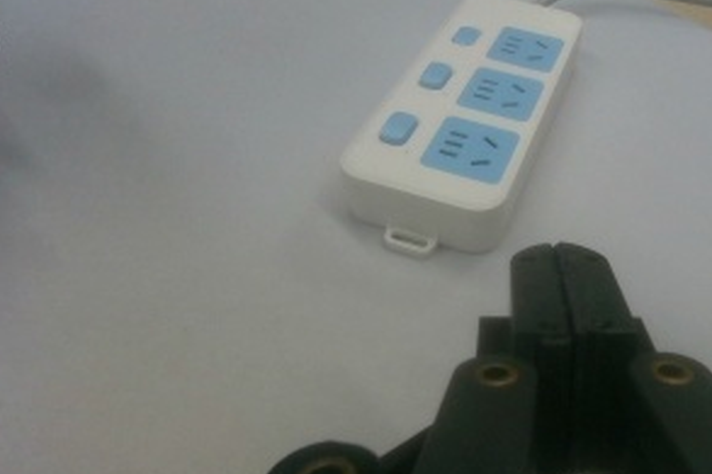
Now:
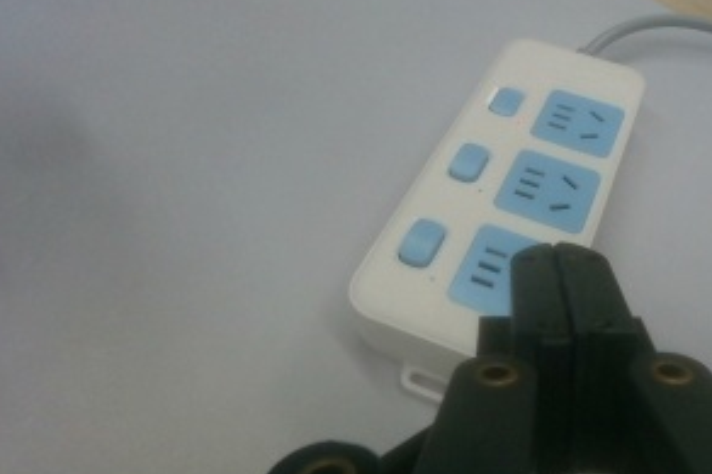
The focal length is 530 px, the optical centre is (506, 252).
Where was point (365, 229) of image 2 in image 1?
[351, 140]
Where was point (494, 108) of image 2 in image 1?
[456, 40]
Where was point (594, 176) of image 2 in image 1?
[538, 84]
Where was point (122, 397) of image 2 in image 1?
[153, 258]
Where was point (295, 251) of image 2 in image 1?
[292, 156]
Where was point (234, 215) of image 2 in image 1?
[239, 131]
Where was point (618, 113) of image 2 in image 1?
[559, 42]
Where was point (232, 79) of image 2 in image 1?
[230, 34]
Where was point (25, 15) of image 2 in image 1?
out of view
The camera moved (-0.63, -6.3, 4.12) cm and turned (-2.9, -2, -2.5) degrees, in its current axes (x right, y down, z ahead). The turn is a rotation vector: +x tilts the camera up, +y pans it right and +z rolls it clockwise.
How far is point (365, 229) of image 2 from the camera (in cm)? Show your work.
Same point in image 1: (351, 140)
Lens distortion: small
Corrected for the turn = (351, 140) rotated by (2.9, 2, 2.5) degrees = (375, 107)
Parallax in y = 107 - 229 = -122 px
Pixels from centre = 107 - 252 = -145 px
Depth = (focal length × move down - pixels from centre × move ahead) / parallax = (530 × (-6.3) - (-145) × 4.12) / (-122) = (-3339 - (-597.4)) / (-122) = -2741.6 / (-122) = 22.5 cm
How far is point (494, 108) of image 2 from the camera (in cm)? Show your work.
Same point in image 1: (456, 40)
Lens distortion: small
Corrected for the turn = (456, 40) rotated by (2.9, 2, 2.5) degrees = (484, 7)
Parallax in y = 7 - 108 = -101 px
Pixels from centre = 7 - 252 = -245 px
Depth = (focal length × move down - pixels from centre × move ahead) / parallax = (530 × (-6.3) - (-245) × 4.12) / (-101) = (-3339 - (-1009.4)) / (-101) = -2329.6 / (-101) = 23.1 cm
